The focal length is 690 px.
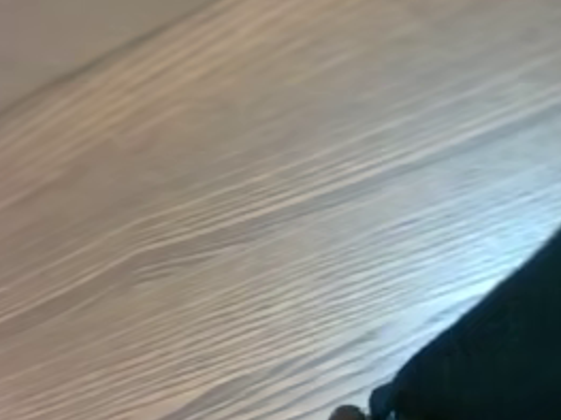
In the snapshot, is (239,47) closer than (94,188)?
Yes

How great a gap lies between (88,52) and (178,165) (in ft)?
0.36

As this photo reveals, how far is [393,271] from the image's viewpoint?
1.341 feet

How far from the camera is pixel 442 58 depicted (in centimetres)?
41.6

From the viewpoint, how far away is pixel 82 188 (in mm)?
522

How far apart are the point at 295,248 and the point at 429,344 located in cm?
10.5

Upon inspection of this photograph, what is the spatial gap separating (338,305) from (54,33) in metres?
0.26

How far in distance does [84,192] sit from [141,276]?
8.1 centimetres

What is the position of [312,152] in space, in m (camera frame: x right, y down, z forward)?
(0.022, -0.037, 0.445)

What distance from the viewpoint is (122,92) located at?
0.52 meters

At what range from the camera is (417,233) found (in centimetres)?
40.6

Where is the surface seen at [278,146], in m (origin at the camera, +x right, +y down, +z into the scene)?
(0.000, -0.042, 0.457)

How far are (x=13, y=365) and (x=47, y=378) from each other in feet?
0.11

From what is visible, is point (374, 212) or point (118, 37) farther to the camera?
point (118, 37)

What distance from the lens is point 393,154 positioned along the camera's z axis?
42.0 cm

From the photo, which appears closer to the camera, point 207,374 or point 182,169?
point 207,374

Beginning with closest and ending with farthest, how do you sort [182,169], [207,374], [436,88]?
[436,88] < [207,374] < [182,169]

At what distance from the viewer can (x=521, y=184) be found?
1.257 ft

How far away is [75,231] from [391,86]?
0.820 ft

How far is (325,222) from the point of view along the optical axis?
434mm

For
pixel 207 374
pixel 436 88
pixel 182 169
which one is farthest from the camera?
pixel 182 169

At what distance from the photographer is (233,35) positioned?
0.49 m

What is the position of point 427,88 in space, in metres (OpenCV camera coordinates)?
(0.091, -0.075, 0.418)
